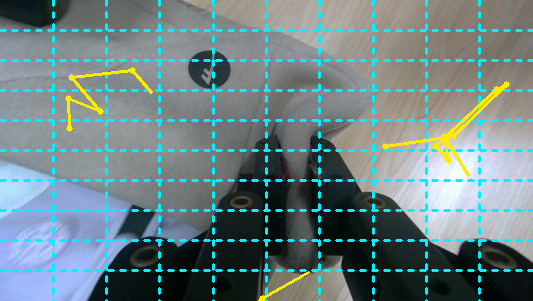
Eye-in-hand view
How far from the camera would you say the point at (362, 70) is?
22.9 cm.
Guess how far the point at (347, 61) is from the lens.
23.4 cm.
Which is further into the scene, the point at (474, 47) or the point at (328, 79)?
The point at (474, 47).
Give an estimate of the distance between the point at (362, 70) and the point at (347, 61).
1.5 cm.
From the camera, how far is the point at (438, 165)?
19.6 cm.
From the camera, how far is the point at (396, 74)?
22.2 cm.
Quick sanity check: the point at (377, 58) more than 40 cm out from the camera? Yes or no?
No.
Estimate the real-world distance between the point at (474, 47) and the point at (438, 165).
10.5 cm.
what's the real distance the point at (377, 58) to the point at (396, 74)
2.1 cm.
